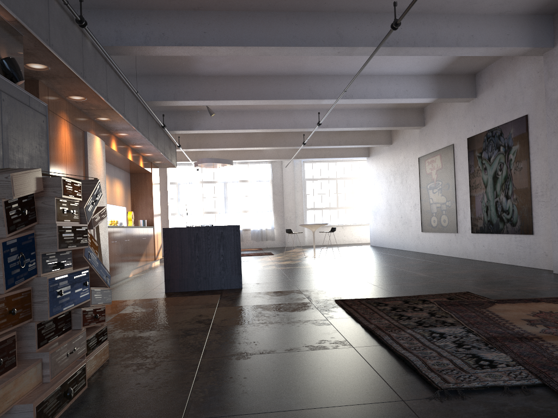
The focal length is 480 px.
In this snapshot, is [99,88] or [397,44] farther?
[397,44]

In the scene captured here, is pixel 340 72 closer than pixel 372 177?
Yes

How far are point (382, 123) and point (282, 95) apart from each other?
4.15 m

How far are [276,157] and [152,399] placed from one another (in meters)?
16.1

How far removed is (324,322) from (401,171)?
11.4m

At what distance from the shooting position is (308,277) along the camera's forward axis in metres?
8.35

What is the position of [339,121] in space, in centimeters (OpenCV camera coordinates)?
(107, -261, 1287)

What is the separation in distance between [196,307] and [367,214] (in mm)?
16862

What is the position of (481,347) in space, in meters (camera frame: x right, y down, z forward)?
(1.25, 0.88, 3.30)

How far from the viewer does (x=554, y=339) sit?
11.2ft

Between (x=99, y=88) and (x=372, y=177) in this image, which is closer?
(x=99, y=88)

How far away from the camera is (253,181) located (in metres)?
21.0

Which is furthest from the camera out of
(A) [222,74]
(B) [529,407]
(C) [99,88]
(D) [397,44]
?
(A) [222,74]

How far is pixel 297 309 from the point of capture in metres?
5.26

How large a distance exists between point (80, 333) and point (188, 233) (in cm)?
431

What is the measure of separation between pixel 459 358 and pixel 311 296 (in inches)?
126

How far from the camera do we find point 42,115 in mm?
4394

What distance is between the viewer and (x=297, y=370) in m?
3.03

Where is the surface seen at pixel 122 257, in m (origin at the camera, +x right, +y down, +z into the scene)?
(-3.35, 0.72, 9.15)

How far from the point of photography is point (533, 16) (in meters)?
7.33

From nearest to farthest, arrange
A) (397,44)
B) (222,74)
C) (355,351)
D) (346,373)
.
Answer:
(346,373), (355,351), (397,44), (222,74)

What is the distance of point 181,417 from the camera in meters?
2.35

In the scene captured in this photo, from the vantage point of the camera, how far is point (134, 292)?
24.2ft
